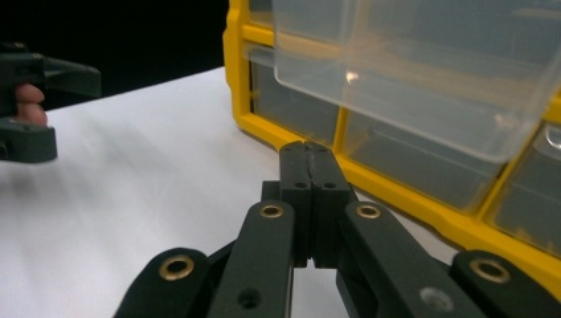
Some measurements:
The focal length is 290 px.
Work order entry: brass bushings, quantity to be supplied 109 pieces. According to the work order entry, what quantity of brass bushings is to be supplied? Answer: 109 pieces
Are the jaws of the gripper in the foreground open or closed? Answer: Closed
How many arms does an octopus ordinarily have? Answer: Eight arms
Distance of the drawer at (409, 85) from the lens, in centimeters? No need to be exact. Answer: It's roughly 18 cm from the lens.
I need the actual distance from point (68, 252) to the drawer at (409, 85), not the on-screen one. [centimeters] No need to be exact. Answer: The distance is about 26 cm.
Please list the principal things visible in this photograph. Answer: Yellow-framed organizer, clear drawers, black grippers, fingertips, white surface
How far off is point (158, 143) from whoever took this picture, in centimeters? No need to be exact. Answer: That's 32 cm.
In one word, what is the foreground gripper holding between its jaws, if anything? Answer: Nothing
